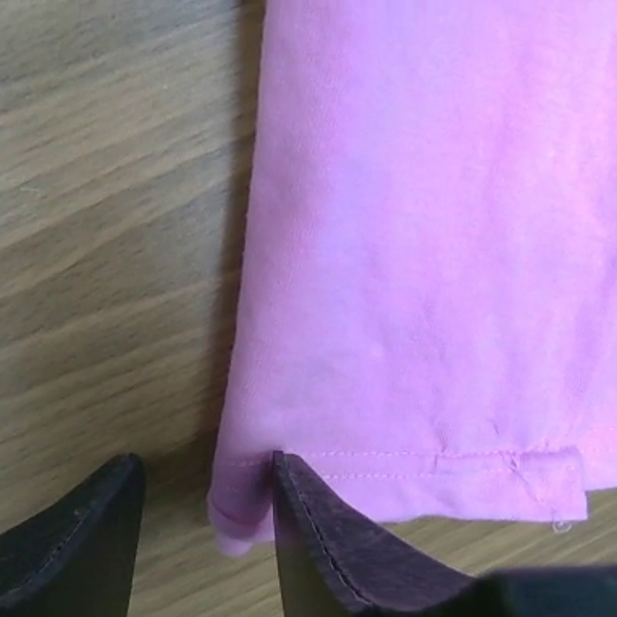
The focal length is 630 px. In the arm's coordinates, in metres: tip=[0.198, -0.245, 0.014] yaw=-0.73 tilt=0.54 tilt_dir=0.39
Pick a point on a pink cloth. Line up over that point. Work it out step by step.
Pink cloth: at (493, 289)
Spot straight below the gripper: (201, 454)
Offset right in the picture ≈ 0.070 m
Offset up in the picture ≈ 0.037 m
Picture right, in the arm's axes = (cos(yaw), sin(yaw)) = (cos(-0.73), sin(-0.73)) = (0.745, -0.667)
Picture up, in the arm's axes = (-sin(yaw), cos(yaw)) = (0.667, 0.745)
Move = offset right × picture right + offset up × picture up = 0.070 × (0.745, -0.667) + 0.037 × (0.667, 0.745) = (0.077, -0.019) m
New position = tip + move = (0.198, -0.245) + (0.077, -0.019) = (0.275, -0.264) m
Distance to move = √(0.077² + (-0.019)²) = 0.079 m
Already lined up (within 0.02 m)? 0.079 ≥ 0.02, so no
